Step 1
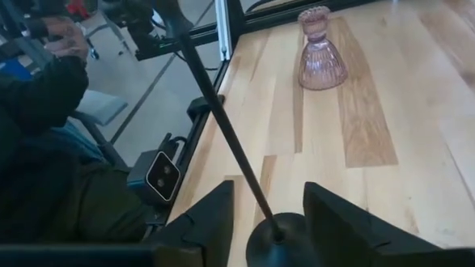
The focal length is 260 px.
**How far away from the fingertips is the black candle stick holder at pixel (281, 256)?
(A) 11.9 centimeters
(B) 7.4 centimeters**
(A)

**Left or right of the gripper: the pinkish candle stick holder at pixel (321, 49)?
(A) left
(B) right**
(B)

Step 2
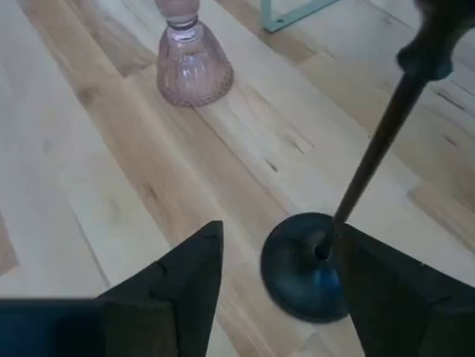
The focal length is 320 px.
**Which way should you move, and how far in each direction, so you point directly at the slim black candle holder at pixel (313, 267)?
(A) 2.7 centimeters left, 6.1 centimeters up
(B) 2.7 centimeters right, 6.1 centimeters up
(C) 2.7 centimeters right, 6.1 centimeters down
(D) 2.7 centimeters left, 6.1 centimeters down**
(C)

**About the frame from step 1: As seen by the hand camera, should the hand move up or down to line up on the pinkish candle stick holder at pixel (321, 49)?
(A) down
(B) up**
(B)

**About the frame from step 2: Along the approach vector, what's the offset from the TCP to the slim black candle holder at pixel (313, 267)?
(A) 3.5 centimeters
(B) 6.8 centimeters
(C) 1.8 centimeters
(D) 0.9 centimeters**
(B)

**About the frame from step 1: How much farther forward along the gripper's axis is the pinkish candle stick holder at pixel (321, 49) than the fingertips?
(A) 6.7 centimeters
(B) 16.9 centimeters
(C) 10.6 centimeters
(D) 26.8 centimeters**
(D)

